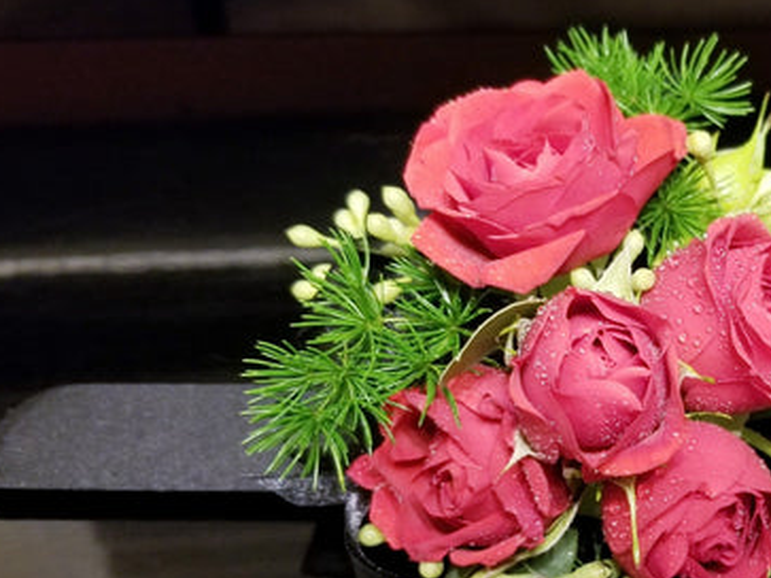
The photo places the green fern foliage seen at (353, 358) at a depth of 31.7 cm.
To fit around the green fern foliage seen at (353, 358), the fingers should spread 3.2 cm.
The estimated length of the pink rose seen at (534, 179) is 4.9 cm.
The 3D distance between the green fern foliage seen at (353, 358) and the pink rose seen at (534, 179) comes to 4.7 cm.
The pink rose seen at (534, 179) sits 30.2 cm from the camera.
